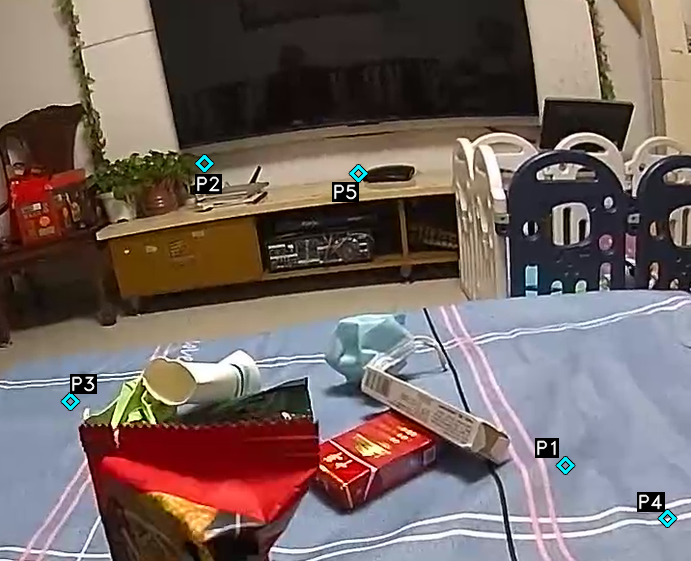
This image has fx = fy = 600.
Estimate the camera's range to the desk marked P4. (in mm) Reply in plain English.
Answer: The camera's distance to the desk marked P4 comes out to 331 millimeters.
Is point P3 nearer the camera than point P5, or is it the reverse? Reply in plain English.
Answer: Comparing point P3 with point P5, the nearer to the camera is point P3.
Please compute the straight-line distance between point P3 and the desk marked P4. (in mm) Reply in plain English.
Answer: Point P3 and the desk marked P4 are 577 millimeters apart.
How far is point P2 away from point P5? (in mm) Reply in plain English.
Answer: Straight-line distance, point P2 to point P5: 716 millimeters.
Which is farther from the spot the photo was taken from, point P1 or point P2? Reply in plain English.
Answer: Between point P1 and point P2, the greater distance from the camera belongs to point P2.
